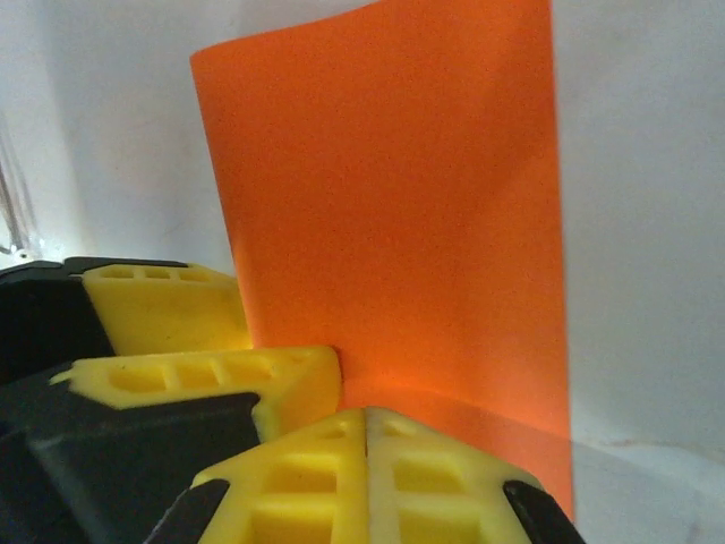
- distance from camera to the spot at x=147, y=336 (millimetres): 149
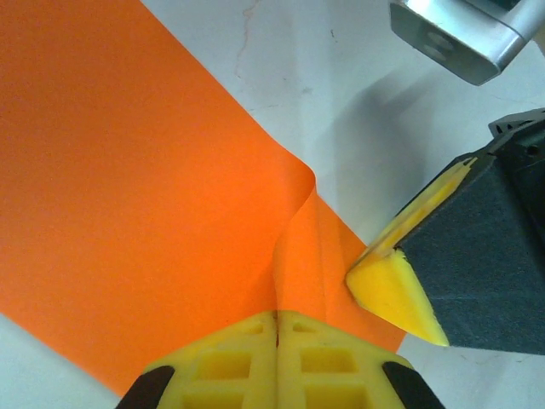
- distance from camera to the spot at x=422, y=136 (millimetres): 175
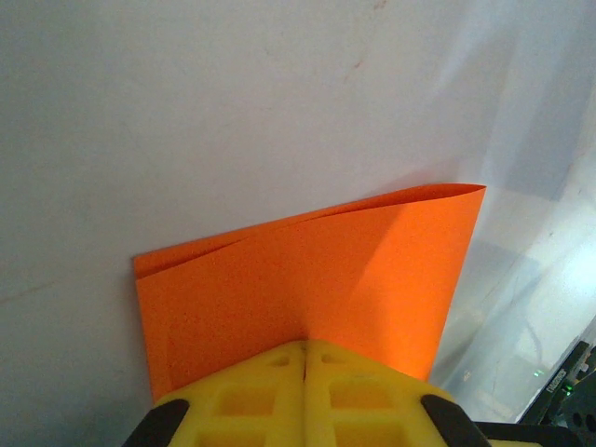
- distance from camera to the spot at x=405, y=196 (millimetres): 99
